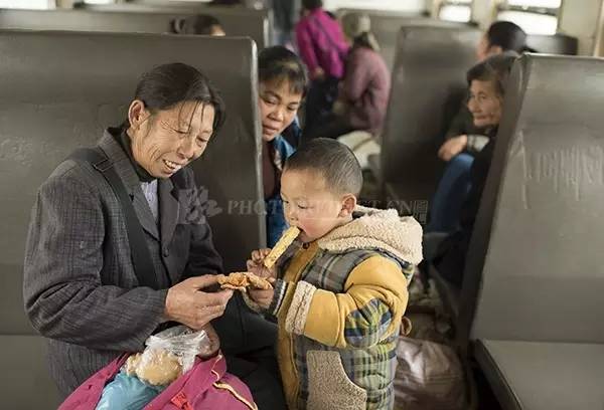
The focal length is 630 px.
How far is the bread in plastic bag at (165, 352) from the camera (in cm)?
126.7
